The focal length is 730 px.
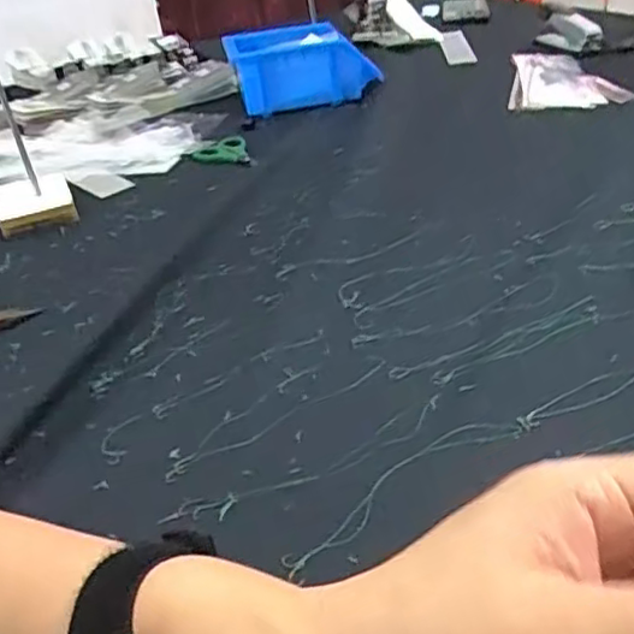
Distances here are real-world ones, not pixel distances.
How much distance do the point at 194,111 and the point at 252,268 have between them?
45.8 centimetres

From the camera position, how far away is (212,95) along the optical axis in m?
0.974

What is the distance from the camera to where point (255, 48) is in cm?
88.9

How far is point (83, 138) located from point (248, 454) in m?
0.613

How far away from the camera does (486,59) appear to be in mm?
1021

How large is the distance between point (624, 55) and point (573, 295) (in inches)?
25.76

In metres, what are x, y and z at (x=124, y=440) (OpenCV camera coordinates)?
(-0.111, 0.072, 0.425)

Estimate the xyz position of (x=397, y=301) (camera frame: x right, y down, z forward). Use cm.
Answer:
(5.7, -1.1, 52.0)

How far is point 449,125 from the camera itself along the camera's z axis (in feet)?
2.679

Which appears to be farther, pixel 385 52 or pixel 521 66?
pixel 385 52

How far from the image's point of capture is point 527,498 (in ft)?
0.639

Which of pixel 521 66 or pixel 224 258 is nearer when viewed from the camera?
pixel 224 258

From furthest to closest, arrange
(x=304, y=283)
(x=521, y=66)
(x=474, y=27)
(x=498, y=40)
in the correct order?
(x=474, y=27) > (x=498, y=40) > (x=521, y=66) > (x=304, y=283)

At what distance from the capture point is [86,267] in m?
0.615

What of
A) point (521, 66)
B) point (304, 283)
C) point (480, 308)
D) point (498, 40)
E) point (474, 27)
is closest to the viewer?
point (480, 308)

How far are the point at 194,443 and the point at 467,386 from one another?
161 mm

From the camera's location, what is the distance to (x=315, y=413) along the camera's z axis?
43.0cm

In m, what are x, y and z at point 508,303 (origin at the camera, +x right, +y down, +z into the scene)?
(0.132, -0.009, 0.504)

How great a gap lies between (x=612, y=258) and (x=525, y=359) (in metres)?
0.145

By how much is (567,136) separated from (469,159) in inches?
5.11

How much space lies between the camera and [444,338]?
47.4 cm

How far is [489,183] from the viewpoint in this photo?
2.204 feet

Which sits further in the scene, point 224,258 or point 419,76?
point 419,76
